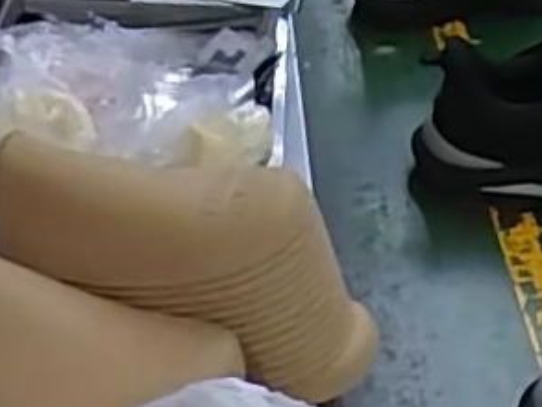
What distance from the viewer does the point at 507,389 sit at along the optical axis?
0.726 m

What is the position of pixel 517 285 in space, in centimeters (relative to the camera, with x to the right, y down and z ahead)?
(19.7, 6.7, 82.9)

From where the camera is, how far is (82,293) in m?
0.649

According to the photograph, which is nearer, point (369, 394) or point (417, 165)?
point (369, 394)

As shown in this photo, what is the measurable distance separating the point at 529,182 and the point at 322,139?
0.638ft

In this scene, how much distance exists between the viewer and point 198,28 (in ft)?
3.260

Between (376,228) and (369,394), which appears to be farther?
(376,228)

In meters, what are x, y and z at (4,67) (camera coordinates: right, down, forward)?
(-0.212, -0.112, 0.892)

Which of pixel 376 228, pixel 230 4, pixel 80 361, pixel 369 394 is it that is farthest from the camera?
pixel 230 4

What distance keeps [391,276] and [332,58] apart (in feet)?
1.093

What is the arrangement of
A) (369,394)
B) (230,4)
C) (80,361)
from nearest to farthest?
(80,361) < (369,394) < (230,4)

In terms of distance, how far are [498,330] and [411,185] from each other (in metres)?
0.201

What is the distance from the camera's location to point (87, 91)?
0.917 m

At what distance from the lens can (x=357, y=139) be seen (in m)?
0.951

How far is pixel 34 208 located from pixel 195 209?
96mm

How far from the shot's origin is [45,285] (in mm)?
639

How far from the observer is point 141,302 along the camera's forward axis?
65.1 cm

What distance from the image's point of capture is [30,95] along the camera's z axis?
86.4 centimetres

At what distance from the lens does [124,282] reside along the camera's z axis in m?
0.647

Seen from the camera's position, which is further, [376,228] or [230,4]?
[230,4]

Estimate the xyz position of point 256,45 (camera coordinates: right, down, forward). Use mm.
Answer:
(-13, -143, 953)

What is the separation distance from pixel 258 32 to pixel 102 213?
38.1 centimetres

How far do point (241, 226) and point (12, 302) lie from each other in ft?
0.428
